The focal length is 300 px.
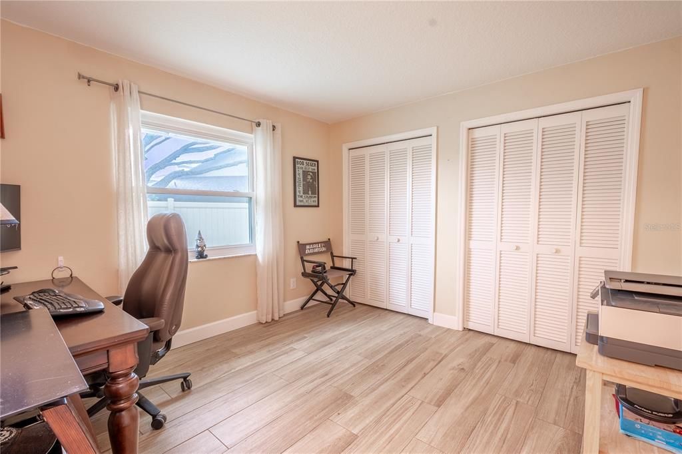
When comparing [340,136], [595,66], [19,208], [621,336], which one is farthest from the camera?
[340,136]

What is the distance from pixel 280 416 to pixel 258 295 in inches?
64.0

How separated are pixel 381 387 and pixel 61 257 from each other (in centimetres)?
245

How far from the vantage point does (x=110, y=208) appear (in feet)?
7.56

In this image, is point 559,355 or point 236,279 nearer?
point 559,355

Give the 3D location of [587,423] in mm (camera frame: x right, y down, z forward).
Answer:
(1017, 809, 1226)

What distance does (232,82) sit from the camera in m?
2.80

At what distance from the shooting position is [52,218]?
206 centimetres

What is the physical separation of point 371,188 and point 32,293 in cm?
314

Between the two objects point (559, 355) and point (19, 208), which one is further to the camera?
point (559, 355)

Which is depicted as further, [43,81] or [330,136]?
[330,136]

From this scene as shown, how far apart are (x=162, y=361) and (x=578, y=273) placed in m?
3.53

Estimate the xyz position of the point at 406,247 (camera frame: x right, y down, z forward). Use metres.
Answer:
(0.79, 0.25, 3.56)

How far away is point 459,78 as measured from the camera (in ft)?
8.96

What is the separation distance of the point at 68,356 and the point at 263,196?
8.17 feet

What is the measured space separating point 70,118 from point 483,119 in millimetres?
3392

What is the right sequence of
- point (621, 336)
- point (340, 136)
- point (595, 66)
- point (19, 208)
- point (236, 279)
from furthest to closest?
point (340, 136) > point (236, 279) > point (595, 66) > point (19, 208) > point (621, 336)

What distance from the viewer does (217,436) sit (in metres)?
1.65

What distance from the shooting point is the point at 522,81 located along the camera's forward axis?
8.75 ft

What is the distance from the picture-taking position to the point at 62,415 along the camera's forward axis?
70cm

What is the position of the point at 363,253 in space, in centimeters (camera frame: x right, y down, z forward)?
(30, 36, 397)

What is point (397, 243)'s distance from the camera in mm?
3635

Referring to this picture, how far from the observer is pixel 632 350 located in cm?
121
